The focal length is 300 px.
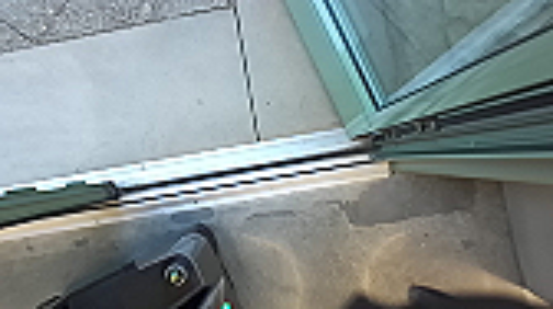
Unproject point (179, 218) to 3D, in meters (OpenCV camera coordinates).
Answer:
(-0.343, 0.228, 1.063)

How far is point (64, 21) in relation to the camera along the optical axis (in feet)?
3.557

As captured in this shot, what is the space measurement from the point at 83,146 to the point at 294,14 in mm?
865

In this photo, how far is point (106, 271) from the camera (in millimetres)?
1058

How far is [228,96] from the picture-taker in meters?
1.061

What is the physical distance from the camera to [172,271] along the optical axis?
0.797m

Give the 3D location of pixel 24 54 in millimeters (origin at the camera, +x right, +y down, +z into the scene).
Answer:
(-933, -376, 1104)

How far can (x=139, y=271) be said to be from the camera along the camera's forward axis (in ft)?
2.622

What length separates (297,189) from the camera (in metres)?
1.074

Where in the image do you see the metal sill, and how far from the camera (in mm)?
(248, 162), 1046 mm

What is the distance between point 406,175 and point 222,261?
72.9 centimetres

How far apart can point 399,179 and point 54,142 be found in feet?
4.122

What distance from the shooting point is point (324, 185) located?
1070 millimetres

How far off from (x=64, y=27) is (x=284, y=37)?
805 mm

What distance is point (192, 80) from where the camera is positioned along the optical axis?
107.0 cm
